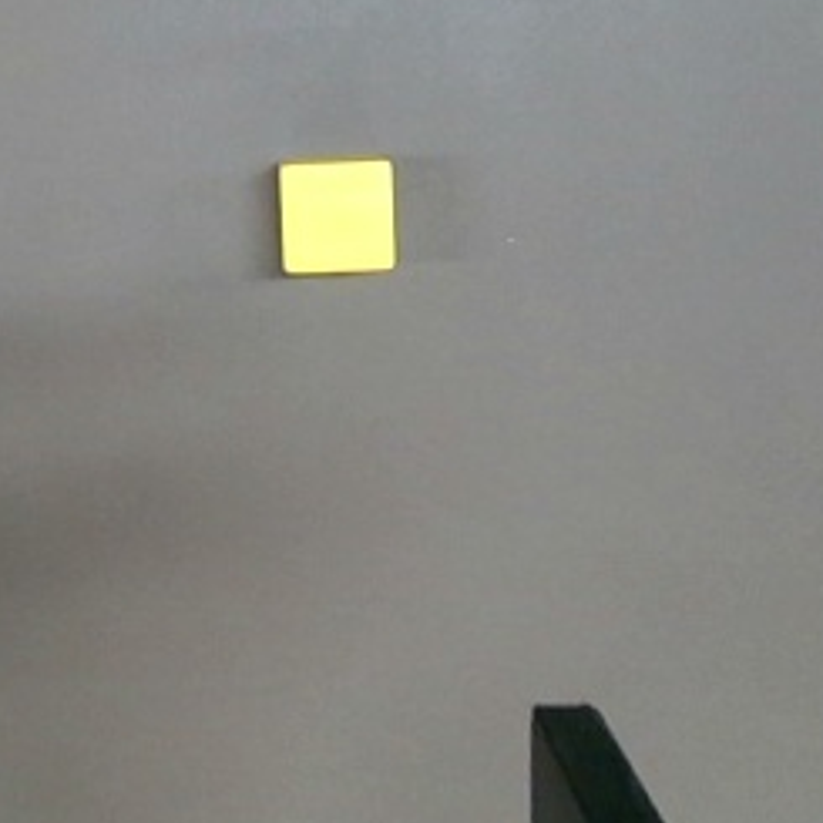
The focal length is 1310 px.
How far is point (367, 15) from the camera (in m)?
0.623
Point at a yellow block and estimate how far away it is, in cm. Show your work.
Pixel: (337, 203)
Edge pixels: (335, 164), (340, 274)
Size in the image = √((340 − 335)² + (274 − 164)²) = 110 px
True size ≈ 5.1 cm
Depth = focal length × true size / size in the image = 1310 × 5.1 / 110 = 60.7 cm
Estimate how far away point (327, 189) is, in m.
0.602
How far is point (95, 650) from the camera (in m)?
0.662
